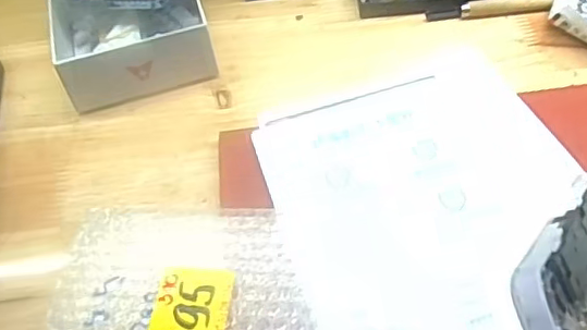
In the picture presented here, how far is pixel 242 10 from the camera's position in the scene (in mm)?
471

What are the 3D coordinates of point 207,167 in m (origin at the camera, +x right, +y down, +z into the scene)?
(-0.054, 0.001, 0.394)

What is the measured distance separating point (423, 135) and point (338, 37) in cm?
11.5

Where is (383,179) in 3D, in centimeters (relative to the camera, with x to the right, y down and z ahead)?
(5.2, 0.8, 36.0)

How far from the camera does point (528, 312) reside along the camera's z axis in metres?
0.118

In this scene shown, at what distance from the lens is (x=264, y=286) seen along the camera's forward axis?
0.326 metres

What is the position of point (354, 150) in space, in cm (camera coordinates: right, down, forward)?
(3.7, -0.9, 37.2)

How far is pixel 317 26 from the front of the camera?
1.492ft

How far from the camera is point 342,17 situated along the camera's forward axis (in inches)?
17.97

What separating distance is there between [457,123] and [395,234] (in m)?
0.085

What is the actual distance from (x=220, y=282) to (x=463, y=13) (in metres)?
0.260

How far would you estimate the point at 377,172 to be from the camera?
0.363 m

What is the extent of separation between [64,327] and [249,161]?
0.445 feet

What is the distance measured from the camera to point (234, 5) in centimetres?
47.3

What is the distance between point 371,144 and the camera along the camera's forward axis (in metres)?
0.373

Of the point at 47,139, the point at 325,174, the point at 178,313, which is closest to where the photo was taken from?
the point at 178,313

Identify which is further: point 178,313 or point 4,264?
point 4,264

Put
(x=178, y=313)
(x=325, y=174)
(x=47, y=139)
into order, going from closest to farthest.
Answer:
(x=178, y=313) → (x=325, y=174) → (x=47, y=139)

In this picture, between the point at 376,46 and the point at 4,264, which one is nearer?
the point at 4,264

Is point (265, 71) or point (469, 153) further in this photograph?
point (265, 71)

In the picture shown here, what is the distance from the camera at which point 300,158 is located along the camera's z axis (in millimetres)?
372

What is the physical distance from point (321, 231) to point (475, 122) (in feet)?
0.387

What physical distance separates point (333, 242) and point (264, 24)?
7.74 inches
